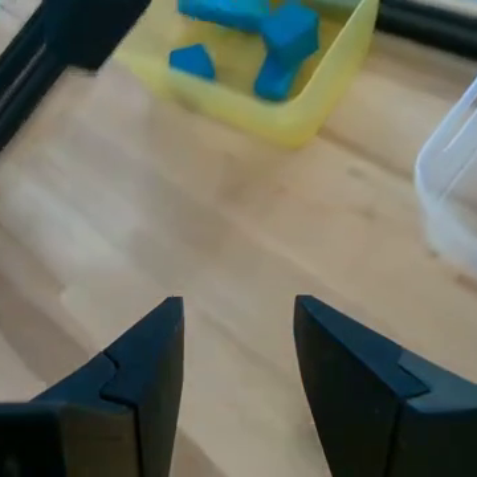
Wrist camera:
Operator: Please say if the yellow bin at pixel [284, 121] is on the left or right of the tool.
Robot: Right.
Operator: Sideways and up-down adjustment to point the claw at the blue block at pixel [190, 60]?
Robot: Left: 2.1 cm, up: 7.0 cm.
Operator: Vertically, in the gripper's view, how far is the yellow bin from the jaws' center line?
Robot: Up: 2.9 cm.
